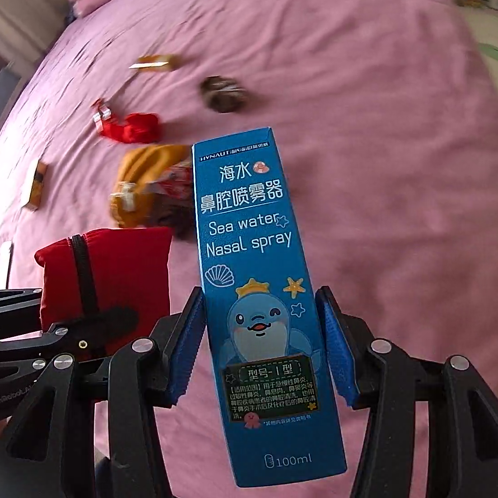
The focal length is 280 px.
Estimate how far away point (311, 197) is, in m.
0.29
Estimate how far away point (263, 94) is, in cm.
36.0
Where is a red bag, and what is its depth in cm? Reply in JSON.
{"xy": [125, 262], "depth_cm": 15.6}
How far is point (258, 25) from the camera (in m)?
0.42
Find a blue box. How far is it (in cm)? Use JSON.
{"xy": [280, 421], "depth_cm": 8.5}
